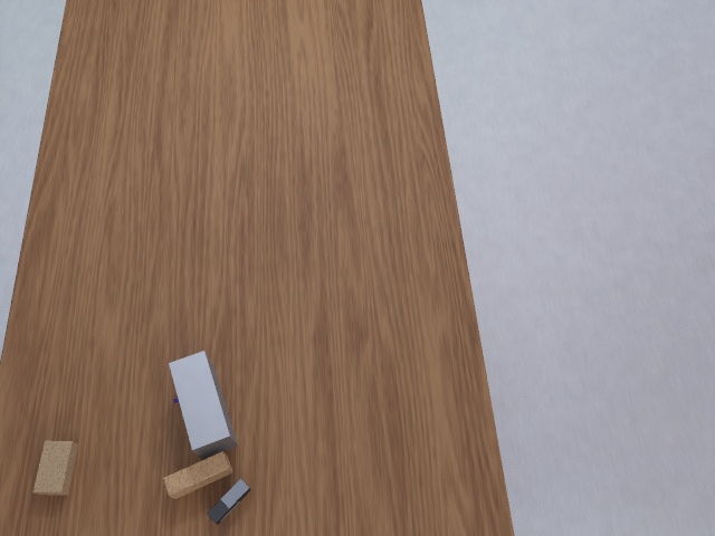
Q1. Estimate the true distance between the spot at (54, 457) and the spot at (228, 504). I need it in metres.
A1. approximately 0.225 m

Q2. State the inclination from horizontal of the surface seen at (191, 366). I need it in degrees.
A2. approximately 0 degrees

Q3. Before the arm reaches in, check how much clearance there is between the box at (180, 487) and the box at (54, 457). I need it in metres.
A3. approximately 0.122 m

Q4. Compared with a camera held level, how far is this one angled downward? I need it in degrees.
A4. approximately 63 degrees

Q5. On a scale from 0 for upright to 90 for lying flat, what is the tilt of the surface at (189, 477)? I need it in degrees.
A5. approximately 89 degrees

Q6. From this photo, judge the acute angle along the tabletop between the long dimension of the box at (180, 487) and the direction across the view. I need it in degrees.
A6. approximately 25 degrees

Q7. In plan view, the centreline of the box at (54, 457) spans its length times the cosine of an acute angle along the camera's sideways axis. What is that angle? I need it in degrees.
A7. approximately 89 degrees

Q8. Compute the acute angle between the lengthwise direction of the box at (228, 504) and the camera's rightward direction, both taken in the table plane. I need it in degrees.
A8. approximately 47 degrees

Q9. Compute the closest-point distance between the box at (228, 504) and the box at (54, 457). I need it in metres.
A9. approximately 0.178 m

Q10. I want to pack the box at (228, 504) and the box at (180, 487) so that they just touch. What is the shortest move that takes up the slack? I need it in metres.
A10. approximately 0.016 m

